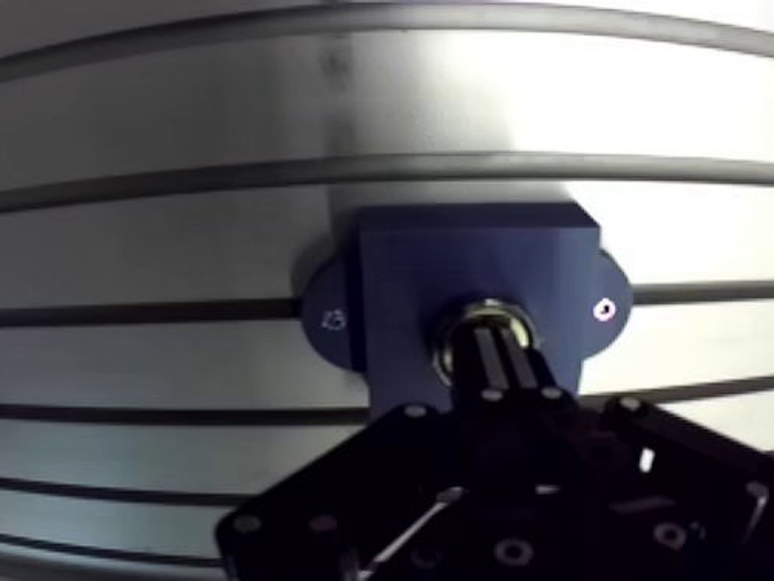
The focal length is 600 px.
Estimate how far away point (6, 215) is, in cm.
19.2
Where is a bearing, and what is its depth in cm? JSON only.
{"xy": [459, 320], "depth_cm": 17.9}
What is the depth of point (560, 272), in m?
0.181
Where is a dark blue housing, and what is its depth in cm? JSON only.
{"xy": [410, 271], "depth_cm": 17.9}
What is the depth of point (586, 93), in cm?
17.8
